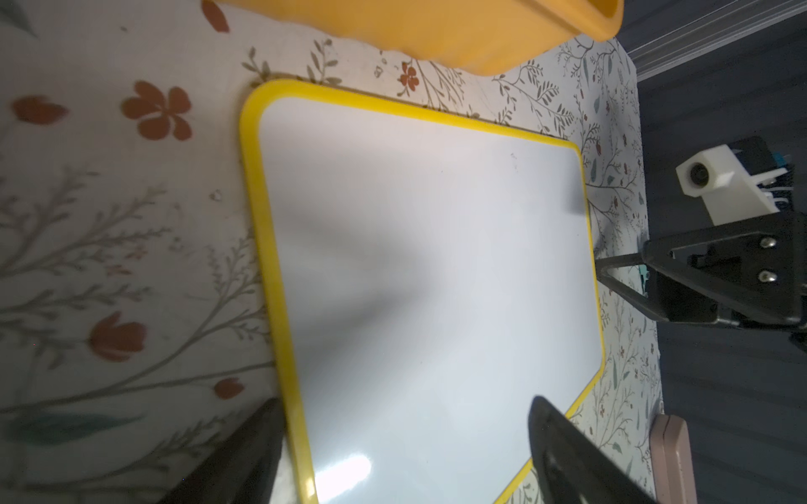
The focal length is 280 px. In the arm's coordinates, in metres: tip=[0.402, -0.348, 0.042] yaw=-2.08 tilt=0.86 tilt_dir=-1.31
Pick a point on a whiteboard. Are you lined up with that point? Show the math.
Whiteboard: at (421, 214)
Going straight down, the gripper lands at: (358, 387)
Error right in the image ≈ 0.035 m
Error up in the image ≈ 0.073 m
Image right, in the arm's axes = (cos(yaw), sin(yaw)) = (cos(-2.08), sin(-2.08)) = (-0.487, -0.873)
Image up, in the arm's axes = (-sin(yaw), cos(yaw)) = (0.873, -0.487)
Move = error right * image right + error up * image up = 0.035 * (-0.487, -0.873) + 0.073 * (0.873, -0.487) = (0.047, -0.066) m
New position = tip + move = (0.402, -0.348) + (0.047, -0.066) = (0.449, -0.414) m
Distance to move = sqrt(0.047^2 + (-0.066)^2) = 0.081 m
Lined up (within 0.02 m)? 0.081 >= 0.02, so no
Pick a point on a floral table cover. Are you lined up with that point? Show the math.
Floral table cover: at (135, 355)
Going straight down, the gripper lands at: (358, 387)
Error right in the image ≈ -0.069 m
Error up in the image ≈ 0.023 m
Image right, in the arm's axes = (cos(yaw), sin(yaw)) = (cos(-2.08), sin(-2.08)) = (-0.487, -0.873)
Image up, in the arm's axes = (-sin(yaw), cos(yaw)) = (0.873, -0.487)
Move = error right * image right + error up * image up = -0.069 * (-0.487, -0.873) + 0.023 * (0.873, -0.487) = (0.054, 0.049) m
New position = tip + move = (0.402, -0.348) + (0.054, 0.049) = (0.456, -0.299) m
Distance to move = sqrt(0.054^2 + 0.049^2) = 0.073 m
Lined up (within 0.02 m)? 0.073 >= 0.02, so no
